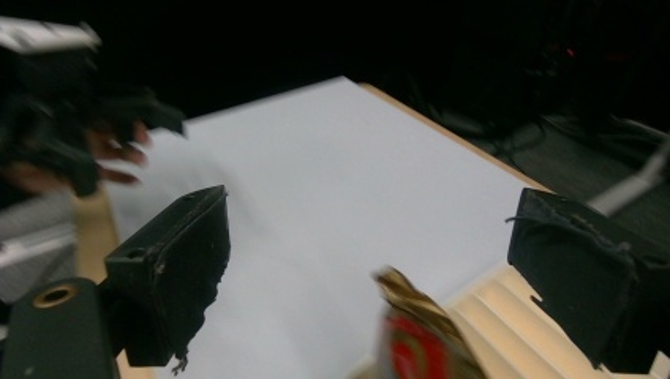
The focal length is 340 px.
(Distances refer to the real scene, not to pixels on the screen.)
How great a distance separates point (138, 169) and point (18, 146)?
0.255m

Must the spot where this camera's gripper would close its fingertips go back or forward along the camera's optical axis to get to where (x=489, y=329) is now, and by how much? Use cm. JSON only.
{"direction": "forward", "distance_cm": 14.9}

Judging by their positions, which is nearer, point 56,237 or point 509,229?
point 509,229

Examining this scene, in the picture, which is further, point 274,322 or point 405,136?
point 405,136

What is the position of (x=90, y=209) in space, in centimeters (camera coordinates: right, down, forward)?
(-33.9, 2.8, 47.5)

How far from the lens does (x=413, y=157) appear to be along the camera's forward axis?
0.535 metres

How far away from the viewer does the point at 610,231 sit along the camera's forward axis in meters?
0.068

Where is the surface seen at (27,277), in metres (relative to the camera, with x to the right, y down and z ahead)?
(-1.052, 0.302, 1.170)

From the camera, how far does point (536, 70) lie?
1600 mm

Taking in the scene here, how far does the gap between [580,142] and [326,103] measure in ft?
5.303

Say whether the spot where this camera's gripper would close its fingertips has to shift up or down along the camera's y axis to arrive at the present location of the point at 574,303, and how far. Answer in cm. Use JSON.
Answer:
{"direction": "down", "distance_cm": 1.8}

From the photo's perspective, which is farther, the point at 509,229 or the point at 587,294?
the point at 509,229

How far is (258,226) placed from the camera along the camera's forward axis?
42.6 cm

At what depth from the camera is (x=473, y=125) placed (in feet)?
5.595

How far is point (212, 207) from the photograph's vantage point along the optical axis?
8.1cm

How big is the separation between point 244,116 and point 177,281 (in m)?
0.604

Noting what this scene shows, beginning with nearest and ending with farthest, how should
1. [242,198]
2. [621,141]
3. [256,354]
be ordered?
[256,354] < [242,198] < [621,141]

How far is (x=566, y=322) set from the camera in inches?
2.95

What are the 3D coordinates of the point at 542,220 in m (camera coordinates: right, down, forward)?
(0.049, 0.007, 0.081)

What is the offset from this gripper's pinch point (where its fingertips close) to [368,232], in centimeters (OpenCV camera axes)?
(3.3, 4.7, 30.4)

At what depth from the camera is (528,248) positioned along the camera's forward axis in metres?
0.086

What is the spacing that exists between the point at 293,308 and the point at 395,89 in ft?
4.353

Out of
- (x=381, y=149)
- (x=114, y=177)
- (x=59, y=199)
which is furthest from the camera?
(x=59, y=199)

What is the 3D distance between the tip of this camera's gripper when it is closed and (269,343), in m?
0.254

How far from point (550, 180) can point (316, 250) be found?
4.795ft

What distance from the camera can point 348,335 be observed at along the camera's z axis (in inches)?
12.59

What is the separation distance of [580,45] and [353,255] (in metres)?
1.949
